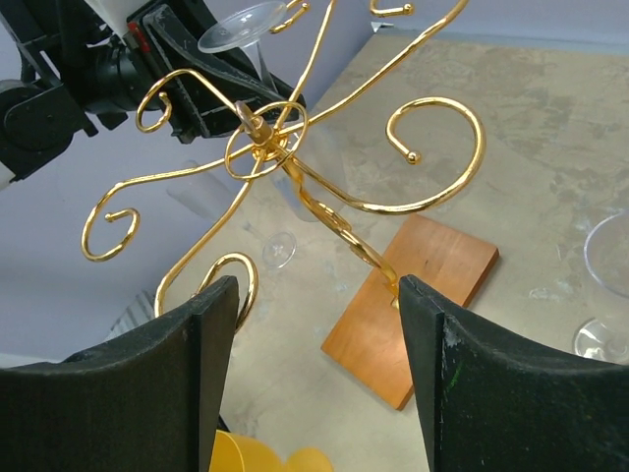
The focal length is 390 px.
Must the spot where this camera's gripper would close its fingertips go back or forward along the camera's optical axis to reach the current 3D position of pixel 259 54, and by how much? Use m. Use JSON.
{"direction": "forward", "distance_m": 0.147}

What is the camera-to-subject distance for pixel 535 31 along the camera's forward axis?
0.581 meters

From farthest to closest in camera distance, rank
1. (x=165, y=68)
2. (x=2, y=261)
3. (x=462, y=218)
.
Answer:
1. (x=2, y=261)
2. (x=462, y=218)
3. (x=165, y=68)

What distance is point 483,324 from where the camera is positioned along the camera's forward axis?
0.313ft

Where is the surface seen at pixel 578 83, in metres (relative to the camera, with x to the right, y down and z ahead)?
(0.338, -0.208, 0.500)

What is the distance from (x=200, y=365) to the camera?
0.104 m

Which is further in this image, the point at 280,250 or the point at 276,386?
the point at 280,250

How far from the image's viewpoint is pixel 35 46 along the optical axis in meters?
0.295

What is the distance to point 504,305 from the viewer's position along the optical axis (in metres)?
0.420

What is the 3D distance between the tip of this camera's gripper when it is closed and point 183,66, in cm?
22.3

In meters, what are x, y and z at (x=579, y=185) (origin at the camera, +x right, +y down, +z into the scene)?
(0.297, -0.064, 0.439)

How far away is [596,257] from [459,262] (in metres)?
0.135

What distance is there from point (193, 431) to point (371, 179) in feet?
1.777

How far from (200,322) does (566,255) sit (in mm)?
429

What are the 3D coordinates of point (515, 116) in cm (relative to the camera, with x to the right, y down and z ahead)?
(26.7, -17.1, 52.5)

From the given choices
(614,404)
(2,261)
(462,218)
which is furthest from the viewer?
(2,261)

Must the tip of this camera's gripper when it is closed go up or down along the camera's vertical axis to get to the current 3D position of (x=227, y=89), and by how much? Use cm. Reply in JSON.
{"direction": "up", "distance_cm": 13.4}

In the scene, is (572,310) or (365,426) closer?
(572,310)

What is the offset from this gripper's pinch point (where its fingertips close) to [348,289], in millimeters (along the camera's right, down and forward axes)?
(39, 51, 383)

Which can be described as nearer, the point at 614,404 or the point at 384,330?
the point at 614,404

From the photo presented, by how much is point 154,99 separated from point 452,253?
35.0cm

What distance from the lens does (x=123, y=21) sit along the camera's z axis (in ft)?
0.871

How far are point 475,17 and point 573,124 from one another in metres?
0.281

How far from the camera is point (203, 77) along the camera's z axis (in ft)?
0.962

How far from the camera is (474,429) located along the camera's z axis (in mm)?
77

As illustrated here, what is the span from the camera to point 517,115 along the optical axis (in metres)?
0.525

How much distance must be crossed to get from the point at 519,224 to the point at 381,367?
23.3 centimetres
